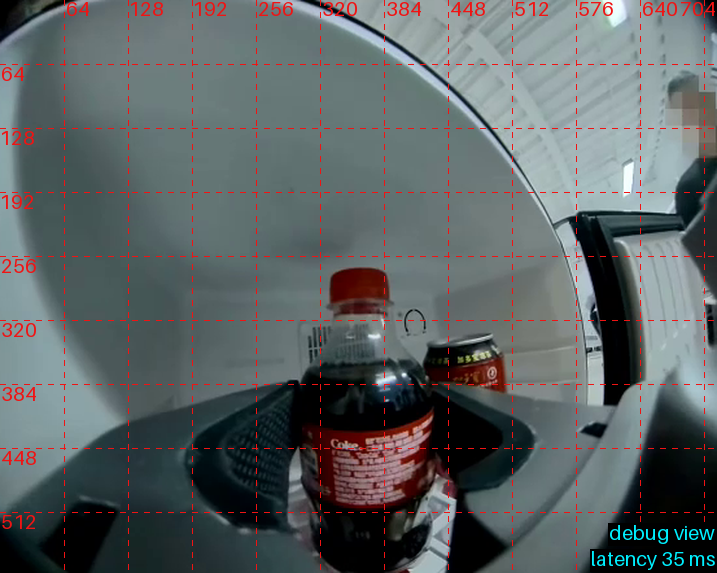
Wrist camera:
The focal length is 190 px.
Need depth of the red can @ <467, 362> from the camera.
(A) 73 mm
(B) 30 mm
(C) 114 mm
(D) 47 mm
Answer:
C
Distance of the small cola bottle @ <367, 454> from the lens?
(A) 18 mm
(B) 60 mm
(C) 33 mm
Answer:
B
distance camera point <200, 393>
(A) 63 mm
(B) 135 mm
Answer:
B
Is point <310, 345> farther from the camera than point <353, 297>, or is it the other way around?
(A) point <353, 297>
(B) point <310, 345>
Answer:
B
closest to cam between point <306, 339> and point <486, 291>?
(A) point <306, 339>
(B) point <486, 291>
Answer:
A
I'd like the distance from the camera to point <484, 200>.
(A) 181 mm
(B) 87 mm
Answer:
B
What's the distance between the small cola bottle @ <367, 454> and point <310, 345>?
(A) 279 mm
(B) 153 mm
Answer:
B
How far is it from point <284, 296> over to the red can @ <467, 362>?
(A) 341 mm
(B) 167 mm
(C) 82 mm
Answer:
B
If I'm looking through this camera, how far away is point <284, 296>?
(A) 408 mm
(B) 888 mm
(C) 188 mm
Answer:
C
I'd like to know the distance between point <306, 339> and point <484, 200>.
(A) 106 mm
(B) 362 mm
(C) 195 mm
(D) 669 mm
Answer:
C
